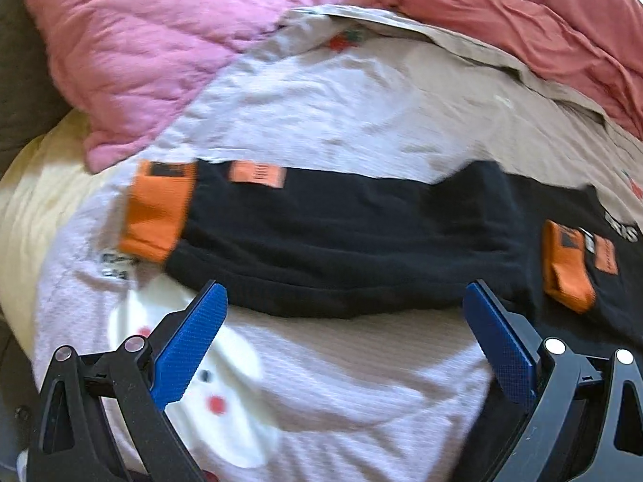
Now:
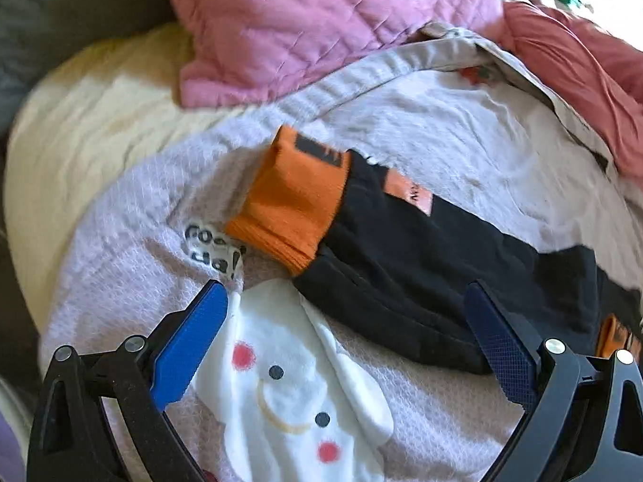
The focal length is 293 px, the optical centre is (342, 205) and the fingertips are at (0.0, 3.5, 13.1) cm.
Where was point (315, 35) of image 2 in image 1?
[169, 76]
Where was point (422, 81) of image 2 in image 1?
[279, 71]
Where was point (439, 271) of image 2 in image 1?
[293, 232]
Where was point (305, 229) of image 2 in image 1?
[164, 231]
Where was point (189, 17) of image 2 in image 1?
[77, 101]
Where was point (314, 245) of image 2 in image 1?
[172, 241]
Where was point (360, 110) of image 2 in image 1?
[217, 120]
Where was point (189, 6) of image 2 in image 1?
[74, 93]
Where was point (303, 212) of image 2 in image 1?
[161, 219]
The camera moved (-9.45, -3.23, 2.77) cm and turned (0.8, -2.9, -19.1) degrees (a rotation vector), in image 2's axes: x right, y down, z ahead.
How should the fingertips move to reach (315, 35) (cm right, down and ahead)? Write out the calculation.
In image 1: (169, 76)
Lens distortion: too large to triangulate
Depth ≈ 24.2 cm
Right of the camera ≈ -2.6 cm
Down from the camera ≈ -16.0 cm
Offset = (right, down, depth) − fingertips = (-2.6, -16.0, 24.2) − (0.0, 3.5, 13.1) = (-2.6, -19.5, 11.1) cm
Is that point where the fingertips would close? no
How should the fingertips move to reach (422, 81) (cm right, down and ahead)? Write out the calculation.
In image 1: (279, 71)
Lens distortion: too large to triangulate
Depth ≈ 29.8 cm
Right of the camera ≈ 8.9 cm
Down from the camera ≈ -13.8 cm
Offset = (right, down, depth) − fingertips = (8.9, -13.8, 29.8) − (0.0, 3.5, 13.1) = (8.9, -17.3, 16.7) cm
Is that point where the fingertips would close? no
